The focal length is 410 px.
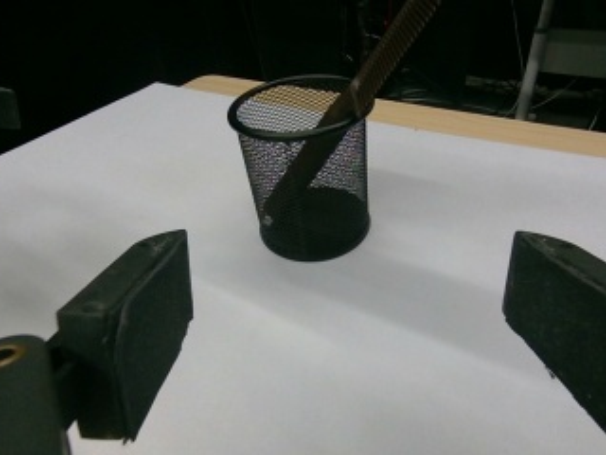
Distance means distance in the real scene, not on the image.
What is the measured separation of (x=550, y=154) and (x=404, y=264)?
18.5 cm

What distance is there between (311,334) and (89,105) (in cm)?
133.2

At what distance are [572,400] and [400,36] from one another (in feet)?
0.641

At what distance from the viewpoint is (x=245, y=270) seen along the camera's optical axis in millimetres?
284

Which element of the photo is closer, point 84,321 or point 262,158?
point 84,321

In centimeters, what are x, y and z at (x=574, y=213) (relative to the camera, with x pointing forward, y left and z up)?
(28.8, -19.4, 1.0)

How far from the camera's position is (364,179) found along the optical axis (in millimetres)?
270

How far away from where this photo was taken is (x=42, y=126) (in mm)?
1190

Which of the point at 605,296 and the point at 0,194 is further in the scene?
the point at 0,194

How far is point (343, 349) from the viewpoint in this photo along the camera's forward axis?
22.8cm

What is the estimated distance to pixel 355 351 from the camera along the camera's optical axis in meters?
0.226

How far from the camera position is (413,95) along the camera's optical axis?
1.876 m

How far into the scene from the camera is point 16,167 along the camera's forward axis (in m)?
0.440

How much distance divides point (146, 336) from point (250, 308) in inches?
7.42

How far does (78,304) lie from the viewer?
64 mm

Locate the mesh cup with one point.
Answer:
[307, 165]

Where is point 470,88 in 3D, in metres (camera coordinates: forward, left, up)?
(1.922, -0.793, 0.659)

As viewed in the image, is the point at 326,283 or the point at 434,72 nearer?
the point at 326,283
